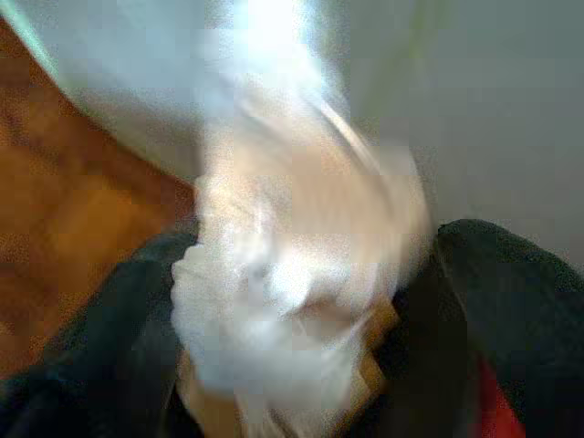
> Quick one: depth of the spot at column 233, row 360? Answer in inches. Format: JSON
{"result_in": 3.4}
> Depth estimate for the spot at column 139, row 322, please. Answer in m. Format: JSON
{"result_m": 0.067}
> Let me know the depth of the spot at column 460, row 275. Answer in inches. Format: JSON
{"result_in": 3.5}
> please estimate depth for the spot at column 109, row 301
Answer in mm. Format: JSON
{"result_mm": 63}
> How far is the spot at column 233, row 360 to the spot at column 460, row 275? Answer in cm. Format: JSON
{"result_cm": 5.8}
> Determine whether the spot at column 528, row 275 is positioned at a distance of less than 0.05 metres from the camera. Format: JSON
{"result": false}
